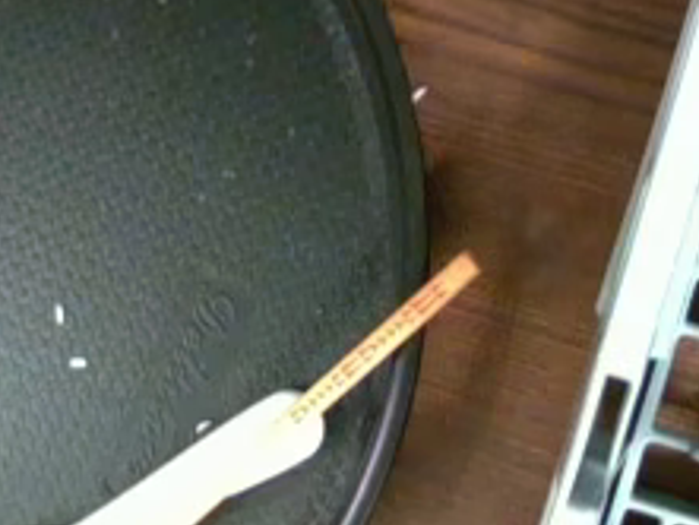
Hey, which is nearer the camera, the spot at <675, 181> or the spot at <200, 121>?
The spot at <675, 181> is closer.

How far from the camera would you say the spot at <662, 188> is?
Maybe 19.5 centimeters.

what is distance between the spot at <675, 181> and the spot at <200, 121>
About 18.0 centimeters.

